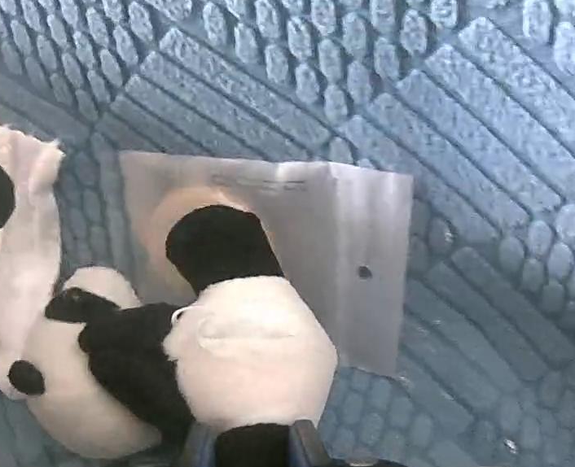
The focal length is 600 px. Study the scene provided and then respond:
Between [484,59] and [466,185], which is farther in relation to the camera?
[466,185]

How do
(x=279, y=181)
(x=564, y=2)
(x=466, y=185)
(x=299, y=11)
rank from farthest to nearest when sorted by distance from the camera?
1. (x=279, y=181)
2. (x=466, y=185)
3. (x=299, y=11)
4. (x=564, y=2)

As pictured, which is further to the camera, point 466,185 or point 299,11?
point 466,185

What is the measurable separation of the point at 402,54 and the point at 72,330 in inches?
5.11

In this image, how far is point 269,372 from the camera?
14.4cm

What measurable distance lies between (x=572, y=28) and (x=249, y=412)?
0.415 feet

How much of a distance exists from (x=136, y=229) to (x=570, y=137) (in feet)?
0.499

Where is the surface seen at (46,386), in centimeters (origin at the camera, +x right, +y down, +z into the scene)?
(-7.6, 4.7, 17.5)

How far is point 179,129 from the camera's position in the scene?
0.202 meters

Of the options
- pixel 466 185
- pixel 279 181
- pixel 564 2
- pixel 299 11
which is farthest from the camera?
pixel 279 181

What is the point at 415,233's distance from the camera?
20.0 centimetres

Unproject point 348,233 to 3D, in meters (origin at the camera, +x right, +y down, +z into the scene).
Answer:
(0.021, 0.000, 0.208)

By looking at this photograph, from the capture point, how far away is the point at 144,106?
0.651ft

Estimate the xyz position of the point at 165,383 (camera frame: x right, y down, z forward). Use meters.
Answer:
(-0.031, 0.038, 0.149)

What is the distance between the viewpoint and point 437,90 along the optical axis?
16.5 centimetres

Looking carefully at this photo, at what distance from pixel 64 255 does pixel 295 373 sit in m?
0.129

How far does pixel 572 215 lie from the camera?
17.0 cm

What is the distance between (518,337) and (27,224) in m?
0.191

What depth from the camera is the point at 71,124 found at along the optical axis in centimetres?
20.8

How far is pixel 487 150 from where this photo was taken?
0.171 metres

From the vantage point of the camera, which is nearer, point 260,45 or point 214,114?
point 260,45

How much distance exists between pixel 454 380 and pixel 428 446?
0.027 meters

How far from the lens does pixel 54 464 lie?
0.203 meters
